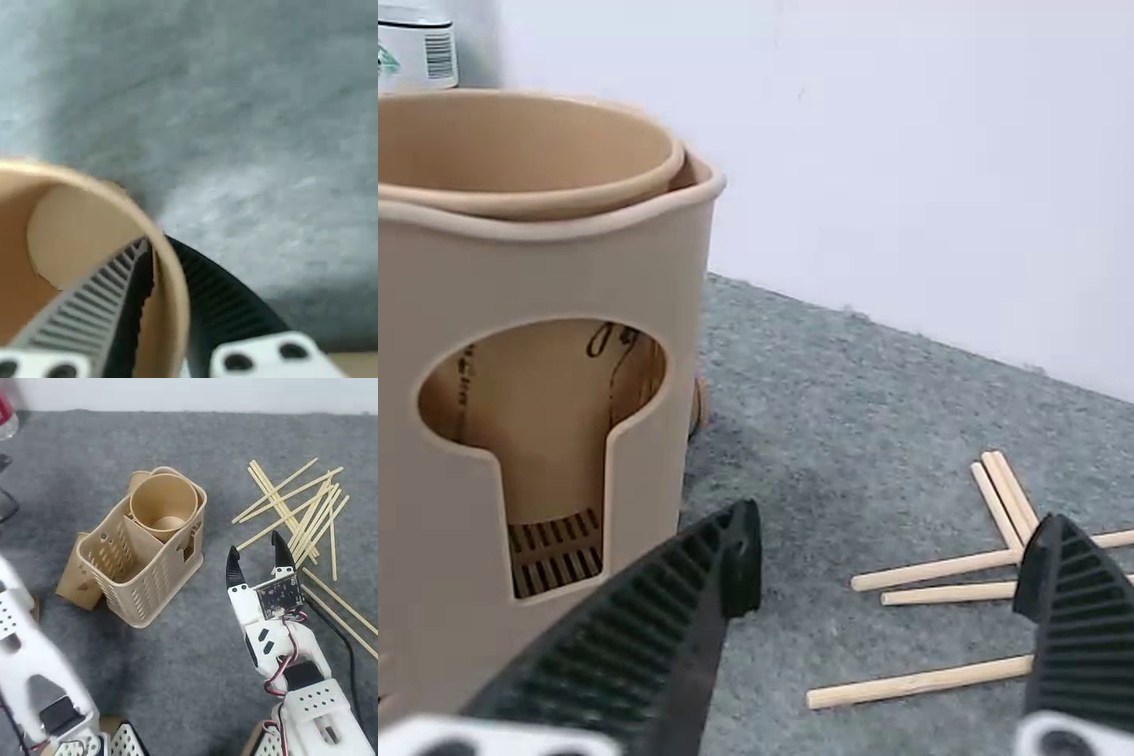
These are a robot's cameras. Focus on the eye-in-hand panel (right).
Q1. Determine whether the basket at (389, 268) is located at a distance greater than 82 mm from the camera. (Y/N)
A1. Y

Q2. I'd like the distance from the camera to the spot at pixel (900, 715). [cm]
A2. The camera is 23.1 cm from the spot at pixel (900, 715).

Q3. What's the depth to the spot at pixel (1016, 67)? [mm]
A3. The camera is 378 mm from the spot at pixel (1016, 67).

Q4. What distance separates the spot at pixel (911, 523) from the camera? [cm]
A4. 30.9 cm.

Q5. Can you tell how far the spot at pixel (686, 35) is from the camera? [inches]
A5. The depth is 17.5 in.

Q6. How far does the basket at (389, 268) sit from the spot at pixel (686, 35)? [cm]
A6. Best guess: 37.6 cm.

